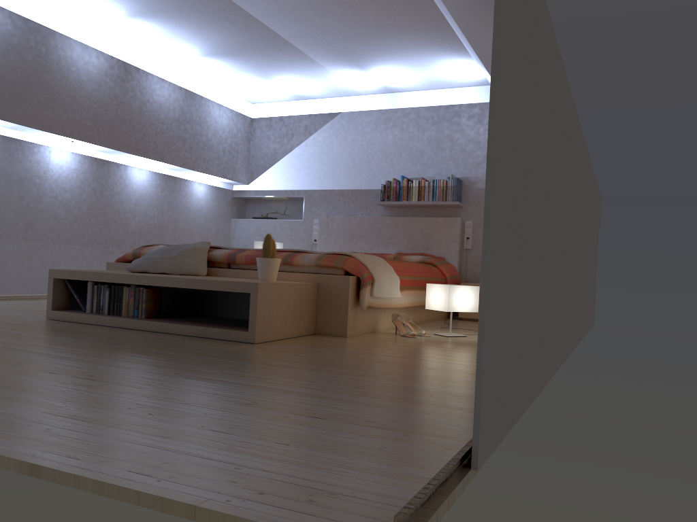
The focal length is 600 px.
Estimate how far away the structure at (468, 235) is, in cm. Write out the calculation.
Edges: (468, 221), (467, 249)
True span ≈ 29.8 cm
Apparent span = sqrt((468 - 467)^2 + (249 - 221)^2) = 28 px
Depth = focal length * true span / apparent span = 600 * 29.8 / 28 = 638.6 cm
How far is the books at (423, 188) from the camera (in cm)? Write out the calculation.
Edges: (423, 177), (422, 201)
True span ≈ 25.2 cm
Apparent span = sqrt((423 - 422)^2 + (201 - 177)^2) = 24 px
Depth = focal length * true span / apparent span = 600 * 25.2 / 24 = 630.0 cm
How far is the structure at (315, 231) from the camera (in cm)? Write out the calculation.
Edges: (316, 218), (314, 244)
True span ≈ 30.2 cm
Apparent span = sqrt((316 - 314)^2 + (244 - 218)^2) = 26 px
Depth = focal length * true span / apparent span = 600 * 30.2 / 26 = 696.9 cm
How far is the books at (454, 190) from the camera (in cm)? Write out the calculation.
Edges: (453, 175), (452, 201)
True span ≈ 27.1 cm
Apparent span = sqrt((453 - 452)^2 + (201 - 175)^2) = 26 px
Depth = focal length * true span / apparent span = 600 * 27.1 / 26 = 625.4 cm
